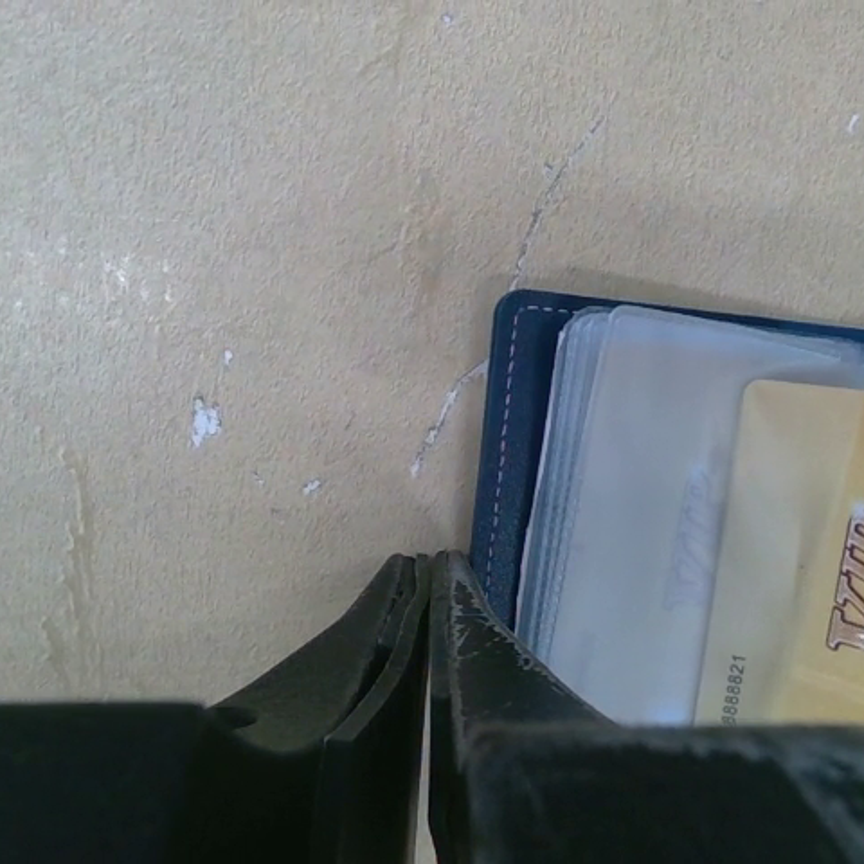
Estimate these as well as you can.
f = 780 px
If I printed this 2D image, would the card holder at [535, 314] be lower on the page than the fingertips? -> No.
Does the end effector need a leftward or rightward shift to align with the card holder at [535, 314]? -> Right, no doubt.
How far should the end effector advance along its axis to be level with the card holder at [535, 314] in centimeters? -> Looks like 3.2 cm.
